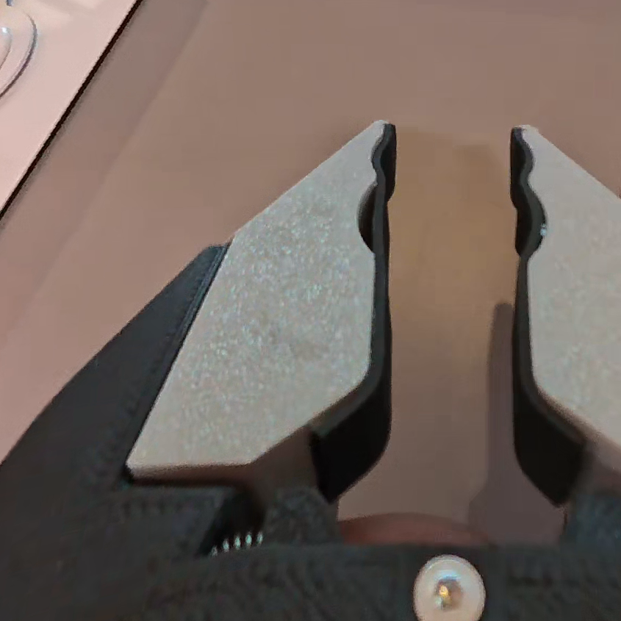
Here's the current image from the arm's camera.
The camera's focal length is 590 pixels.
Question: What's the distance from my viewpoint to the table near [361, 13]?
1: 257 millimeters
2: 138 millimeters
Answer: 1

Question: how far is the table near [361, 13] from pixel [267, 253] in real life
1: 302 millimeters
2: 206 millimeters
Answer: 2

Question: how far is pixel [181, 458] from pixel [519, 343] in real life
1: 156 millimeters
2: 41 millimeters
3: 21 millimeters
4: 80 millimeters
Answer: 2

Question: Compare the depth of pixel [478, 486] and pixel [173, 112]. Which is farther?
1: pixel [173, 112]
2: pixel [478, 486]
Answer: 1

Question: please estimate depth for pixel [519, 343]
1: 76 millimeters
2: 48 millimeters
Answer: 1

Question: Going by depth from the camera, is pixel [120, 594] the nearer one relative to pixel [267, 253]?
1: Yes
2: No
Answer: 1

